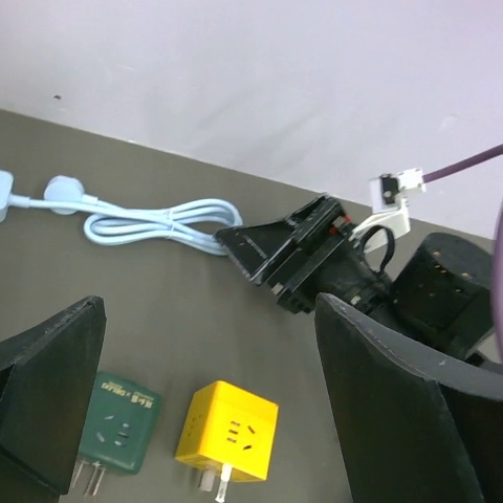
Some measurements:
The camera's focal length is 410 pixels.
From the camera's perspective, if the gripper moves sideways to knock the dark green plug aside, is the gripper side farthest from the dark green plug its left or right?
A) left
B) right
B) right

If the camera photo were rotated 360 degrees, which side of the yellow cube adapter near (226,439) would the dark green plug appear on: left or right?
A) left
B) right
A) left

